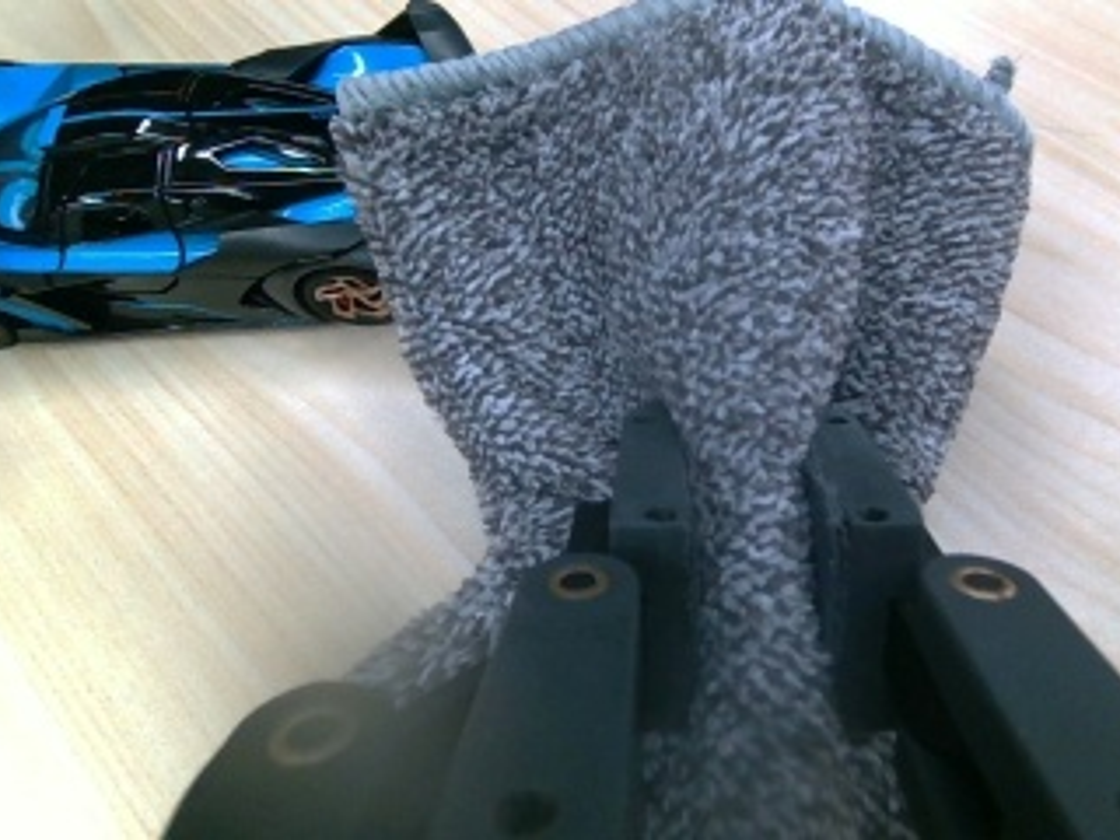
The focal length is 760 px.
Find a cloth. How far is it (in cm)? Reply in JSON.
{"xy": [680, 225], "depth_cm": 9.2}
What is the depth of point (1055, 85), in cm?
20.5
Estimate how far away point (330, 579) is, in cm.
15.2
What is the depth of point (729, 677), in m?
0.08
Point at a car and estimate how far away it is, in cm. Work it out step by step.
Location: (138, 166)
Opposite edges: (191, 64), (207, 323)
Size in the image = sqrt((207 - 191)^2 + (323 - 64)^2) = 259 px
Real size: about 5.7 cm
Distance = focal length * real size / size in the image = 760 * 5.7 / 259 = 16.7 cm
